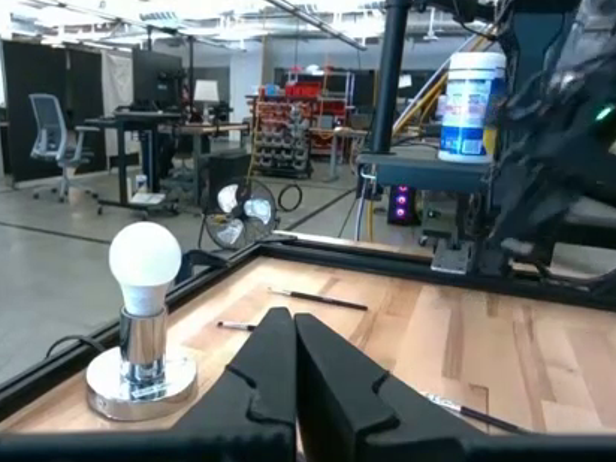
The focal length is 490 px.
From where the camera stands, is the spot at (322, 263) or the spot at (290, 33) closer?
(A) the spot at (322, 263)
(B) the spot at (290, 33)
(A)
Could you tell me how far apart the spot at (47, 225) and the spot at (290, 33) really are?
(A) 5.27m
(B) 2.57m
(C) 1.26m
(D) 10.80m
(B)
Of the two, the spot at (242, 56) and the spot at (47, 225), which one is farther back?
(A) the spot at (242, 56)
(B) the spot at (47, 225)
(A)
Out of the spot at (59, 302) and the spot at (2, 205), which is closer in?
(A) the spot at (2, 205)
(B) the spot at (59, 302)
(B)
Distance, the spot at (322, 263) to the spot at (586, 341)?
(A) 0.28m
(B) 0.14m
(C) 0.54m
(A)
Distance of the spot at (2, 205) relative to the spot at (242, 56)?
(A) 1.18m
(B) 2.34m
(B)
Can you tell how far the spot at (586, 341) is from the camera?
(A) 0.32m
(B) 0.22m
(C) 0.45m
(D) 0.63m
(C)
